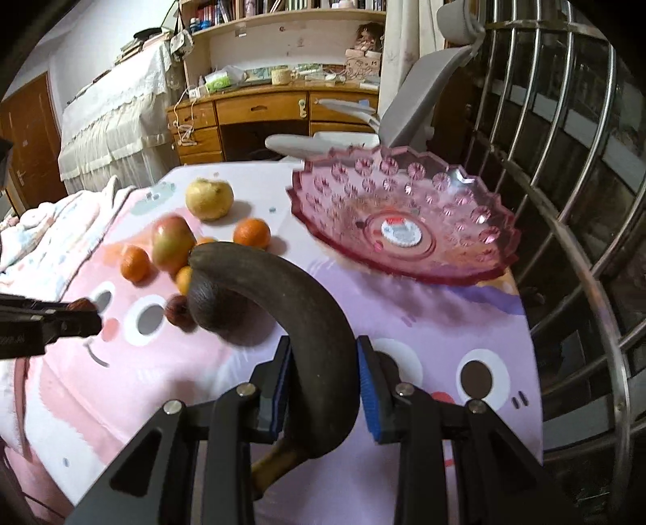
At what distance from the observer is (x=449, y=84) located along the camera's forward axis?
559 millimetres

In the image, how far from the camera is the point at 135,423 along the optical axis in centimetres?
15.5

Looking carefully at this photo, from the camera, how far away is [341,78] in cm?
103.9

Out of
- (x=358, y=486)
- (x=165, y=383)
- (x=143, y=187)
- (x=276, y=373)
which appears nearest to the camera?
(x=276, y=373)

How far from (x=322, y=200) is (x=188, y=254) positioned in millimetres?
175

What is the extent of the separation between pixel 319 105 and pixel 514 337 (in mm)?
1159

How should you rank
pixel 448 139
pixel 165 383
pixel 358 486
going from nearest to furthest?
pixel 358 486, pixel 165 383, pixel 448 139

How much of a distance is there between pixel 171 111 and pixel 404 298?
1526 millimetres

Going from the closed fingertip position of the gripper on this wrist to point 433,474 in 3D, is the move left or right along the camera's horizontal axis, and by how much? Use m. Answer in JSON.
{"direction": "right", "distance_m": 0.026}

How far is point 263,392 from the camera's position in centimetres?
8.0

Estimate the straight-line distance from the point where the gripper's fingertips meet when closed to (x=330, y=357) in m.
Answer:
0.028

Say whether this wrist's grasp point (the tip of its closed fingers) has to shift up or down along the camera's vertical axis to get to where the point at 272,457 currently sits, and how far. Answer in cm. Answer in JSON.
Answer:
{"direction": "down", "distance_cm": 3.8}

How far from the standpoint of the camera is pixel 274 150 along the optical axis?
18.90 inches

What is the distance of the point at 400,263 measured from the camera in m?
0.280

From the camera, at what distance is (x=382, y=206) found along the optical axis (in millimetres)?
351

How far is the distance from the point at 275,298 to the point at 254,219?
0.186 meters

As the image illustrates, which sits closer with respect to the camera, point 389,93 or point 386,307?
point 386,307

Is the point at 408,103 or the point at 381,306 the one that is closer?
the point at 381,306

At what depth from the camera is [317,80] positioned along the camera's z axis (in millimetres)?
1014

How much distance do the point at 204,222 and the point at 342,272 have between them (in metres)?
0.224

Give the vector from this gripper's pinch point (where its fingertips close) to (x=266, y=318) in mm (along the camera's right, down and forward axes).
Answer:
(-58, 3, 108)

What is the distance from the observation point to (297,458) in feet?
0.275

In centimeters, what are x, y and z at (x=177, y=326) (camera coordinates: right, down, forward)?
(-15.7, 5.2, 22.7)

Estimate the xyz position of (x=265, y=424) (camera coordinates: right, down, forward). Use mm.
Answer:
(-19, 47, 68)

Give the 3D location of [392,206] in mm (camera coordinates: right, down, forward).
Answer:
(103, -109, 353)

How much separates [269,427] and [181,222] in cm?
26.1

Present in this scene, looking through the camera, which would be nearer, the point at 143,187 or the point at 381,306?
the point at 381,306
